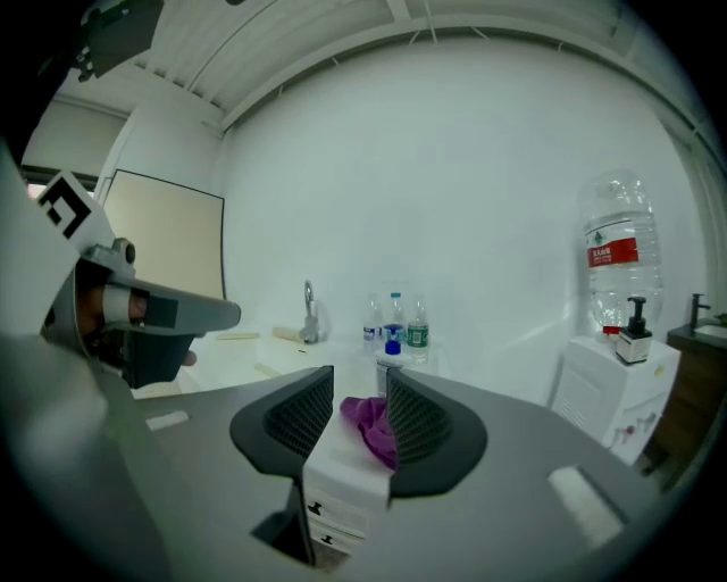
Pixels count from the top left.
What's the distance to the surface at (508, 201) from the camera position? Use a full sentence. The estimated depth of the surface at (508, 201) from the camera is 458 mm.
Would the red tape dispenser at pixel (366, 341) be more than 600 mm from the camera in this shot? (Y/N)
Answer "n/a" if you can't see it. n/a
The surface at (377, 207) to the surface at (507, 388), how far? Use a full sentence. The surface at (507, 388) lies at a distance from the surface at (377, 207) of about 830 mm.
